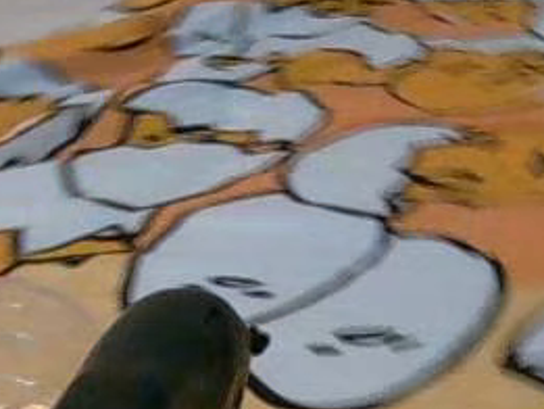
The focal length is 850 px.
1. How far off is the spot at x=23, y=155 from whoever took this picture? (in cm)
57.3
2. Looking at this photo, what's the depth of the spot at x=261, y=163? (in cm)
52.9
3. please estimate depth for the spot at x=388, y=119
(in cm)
58.5
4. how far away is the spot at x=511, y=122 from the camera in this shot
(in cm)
56.1
